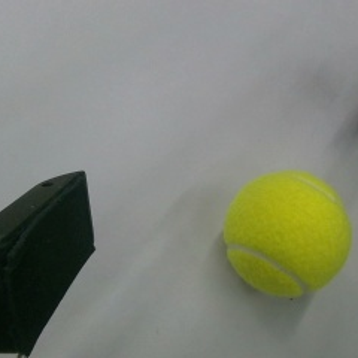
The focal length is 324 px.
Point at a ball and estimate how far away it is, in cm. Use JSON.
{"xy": [287, 232], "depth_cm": 14.4}
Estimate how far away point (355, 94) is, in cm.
29.5
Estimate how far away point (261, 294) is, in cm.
18.9
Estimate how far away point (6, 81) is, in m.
0.207
